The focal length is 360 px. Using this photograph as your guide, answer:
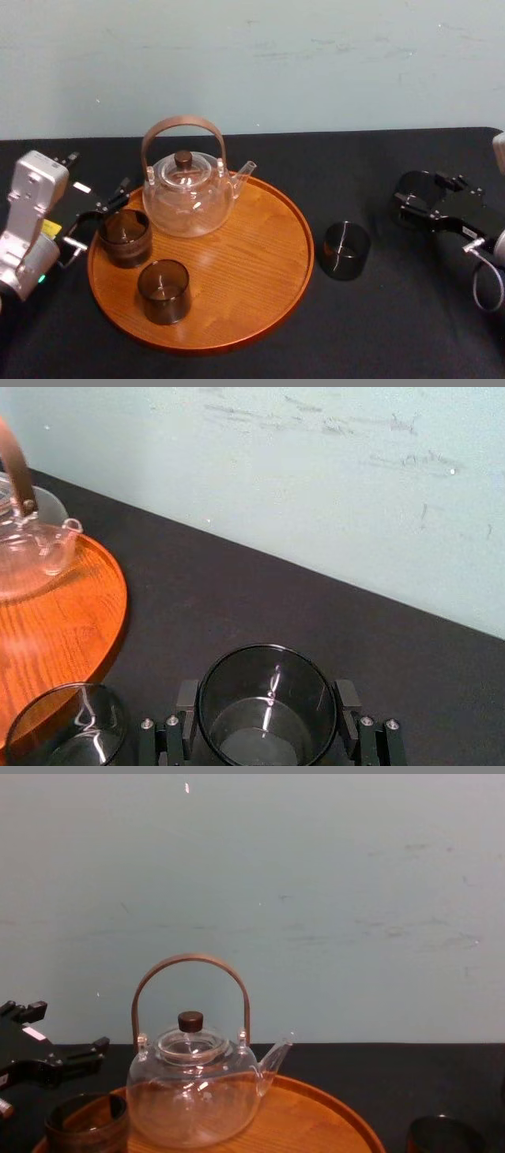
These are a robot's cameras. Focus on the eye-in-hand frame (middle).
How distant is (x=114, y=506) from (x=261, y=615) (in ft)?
1.01

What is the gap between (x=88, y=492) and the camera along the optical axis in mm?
576

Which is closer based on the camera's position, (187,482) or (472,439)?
(472,439)

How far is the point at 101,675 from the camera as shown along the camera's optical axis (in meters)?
0.30

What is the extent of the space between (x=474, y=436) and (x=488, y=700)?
0.789 feet

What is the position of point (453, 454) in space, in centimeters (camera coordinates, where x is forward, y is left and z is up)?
(33.6, -18.7, 11.4)

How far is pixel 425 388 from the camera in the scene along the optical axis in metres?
0.32

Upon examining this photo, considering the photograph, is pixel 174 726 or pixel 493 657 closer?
pixel 174 726

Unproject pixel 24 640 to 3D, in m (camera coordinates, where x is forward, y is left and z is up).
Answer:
(0.324, 0.206, -0.058)

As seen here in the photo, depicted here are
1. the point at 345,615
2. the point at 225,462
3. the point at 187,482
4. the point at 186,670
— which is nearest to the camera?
the point at 186,670

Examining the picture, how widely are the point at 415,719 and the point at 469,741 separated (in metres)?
0.04

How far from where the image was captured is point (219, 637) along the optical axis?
1.165 feet

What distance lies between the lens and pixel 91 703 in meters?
0.24

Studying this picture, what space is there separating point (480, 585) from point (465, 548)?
0.05 m

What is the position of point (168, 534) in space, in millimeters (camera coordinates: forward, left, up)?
(498, 115, 57)

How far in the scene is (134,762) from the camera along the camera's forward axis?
230 millimetres

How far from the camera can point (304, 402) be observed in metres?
0.37

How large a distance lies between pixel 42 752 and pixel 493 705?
0.37 meters

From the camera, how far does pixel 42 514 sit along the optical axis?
0.35 m

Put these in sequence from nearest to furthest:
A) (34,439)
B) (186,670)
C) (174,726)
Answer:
(174,726) < (186,670) < (34,439)

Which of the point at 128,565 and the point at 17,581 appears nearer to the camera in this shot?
the point at 17,581

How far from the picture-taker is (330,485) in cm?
40.4

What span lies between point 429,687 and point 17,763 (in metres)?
0.33
